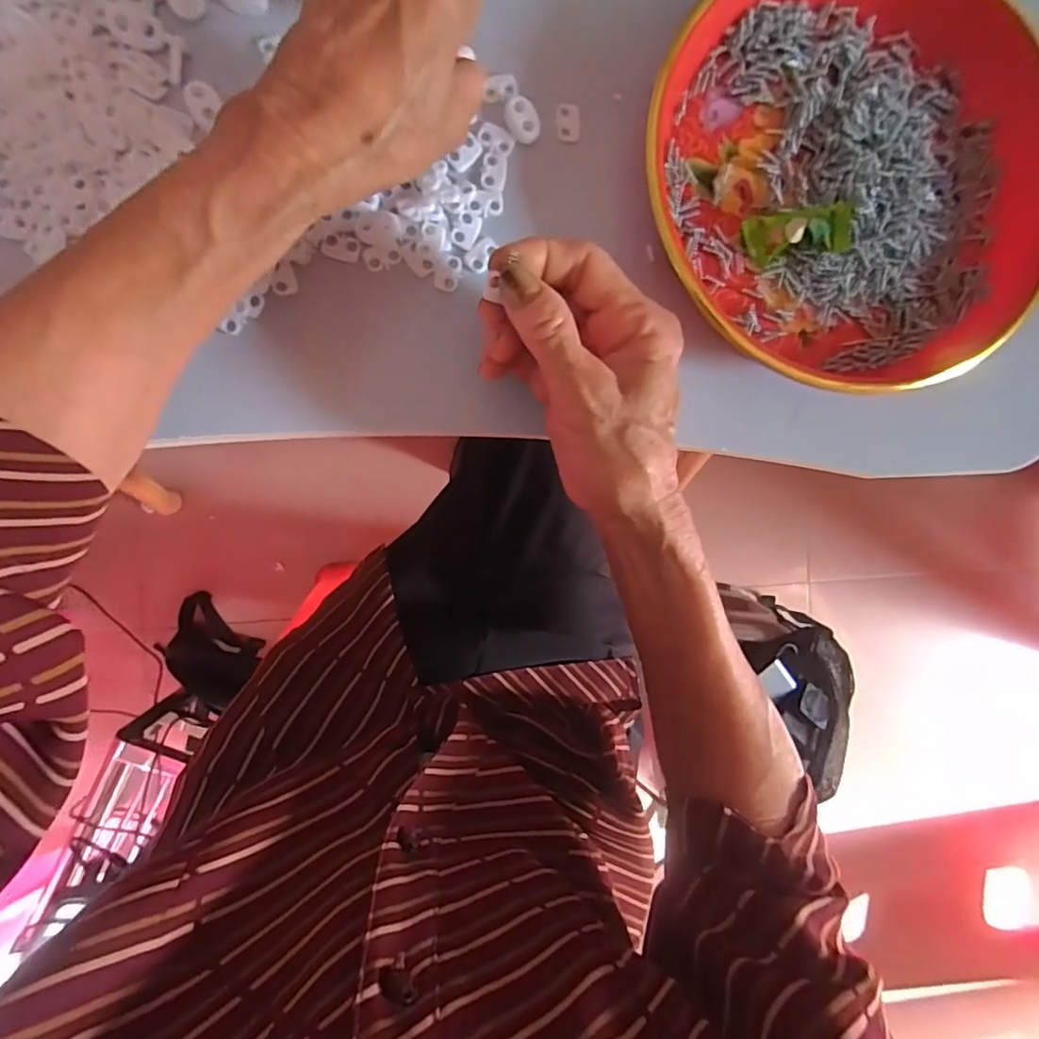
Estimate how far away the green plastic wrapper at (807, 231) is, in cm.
27.7
